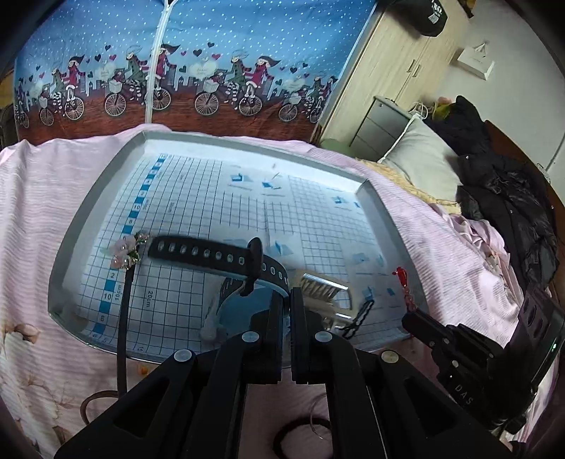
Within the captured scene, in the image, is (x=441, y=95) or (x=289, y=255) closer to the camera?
(x=289, y=255)

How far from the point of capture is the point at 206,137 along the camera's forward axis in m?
0.246

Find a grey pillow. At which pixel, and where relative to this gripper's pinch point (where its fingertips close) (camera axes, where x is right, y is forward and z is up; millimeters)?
[420,159], offset (485, 493, 314)

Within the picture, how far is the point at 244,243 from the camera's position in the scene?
0.670 feet

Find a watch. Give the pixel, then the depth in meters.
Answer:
[211, 252], 0.092 meters

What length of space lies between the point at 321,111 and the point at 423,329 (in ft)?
3.400

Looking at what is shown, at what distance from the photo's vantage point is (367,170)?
1.320 feet

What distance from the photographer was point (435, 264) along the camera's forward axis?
28.4 cm

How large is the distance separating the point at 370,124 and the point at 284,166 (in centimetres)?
96.9

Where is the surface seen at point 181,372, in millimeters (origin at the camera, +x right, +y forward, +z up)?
(-34, 56, -45)

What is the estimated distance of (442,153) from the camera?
610 mm

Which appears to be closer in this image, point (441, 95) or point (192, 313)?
point (192, 313)

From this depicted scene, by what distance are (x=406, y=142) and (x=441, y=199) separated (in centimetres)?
24.6

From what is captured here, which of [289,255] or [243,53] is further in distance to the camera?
[243,53]

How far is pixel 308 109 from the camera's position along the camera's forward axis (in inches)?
34.12

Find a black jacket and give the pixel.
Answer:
[509,197]

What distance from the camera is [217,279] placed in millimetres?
174

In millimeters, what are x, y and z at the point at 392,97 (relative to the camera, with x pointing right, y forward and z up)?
(614, 916, 790)

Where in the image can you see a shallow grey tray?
(88, 211)

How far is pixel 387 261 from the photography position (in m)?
0.265

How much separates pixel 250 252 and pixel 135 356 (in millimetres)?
121
